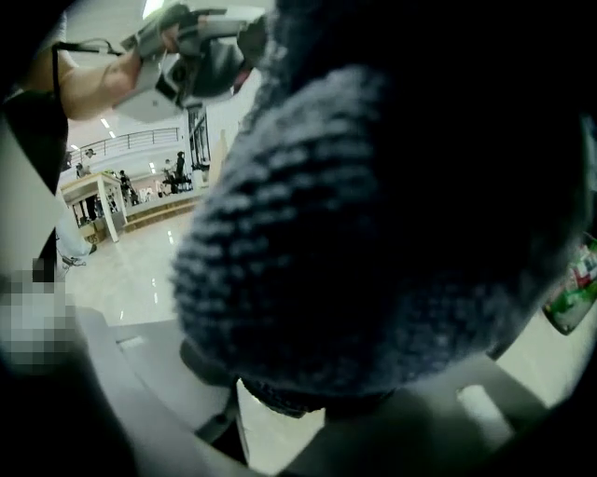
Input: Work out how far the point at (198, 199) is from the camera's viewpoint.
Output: Maybe 1.897 metres.
